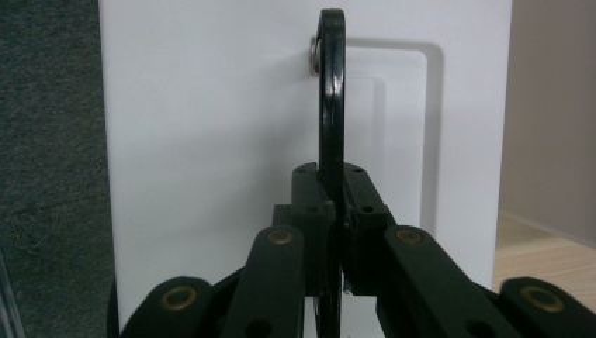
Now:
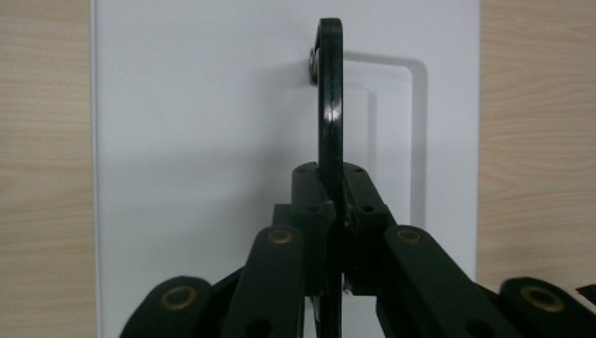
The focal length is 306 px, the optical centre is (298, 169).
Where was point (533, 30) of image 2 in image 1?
out of view
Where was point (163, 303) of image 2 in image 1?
on the gripper
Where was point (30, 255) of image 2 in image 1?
hidden
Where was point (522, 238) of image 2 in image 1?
out of view
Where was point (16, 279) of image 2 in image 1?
hidden
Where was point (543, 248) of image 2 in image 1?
out of view
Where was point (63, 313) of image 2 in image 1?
hidden
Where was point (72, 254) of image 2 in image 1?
hidden
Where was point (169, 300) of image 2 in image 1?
on the gripper
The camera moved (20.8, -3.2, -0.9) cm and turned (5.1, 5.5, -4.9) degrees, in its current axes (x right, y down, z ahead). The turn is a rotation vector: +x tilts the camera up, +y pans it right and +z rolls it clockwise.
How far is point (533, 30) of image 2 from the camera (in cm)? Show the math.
Match in image 1: out of view, so can't triangulate
Depth by eye ≈ 35.3 cm
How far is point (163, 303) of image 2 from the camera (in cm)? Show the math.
Match in image 1: it moves with the camera, so can't triangulate
Depth by eye ≈ 5.7 cm
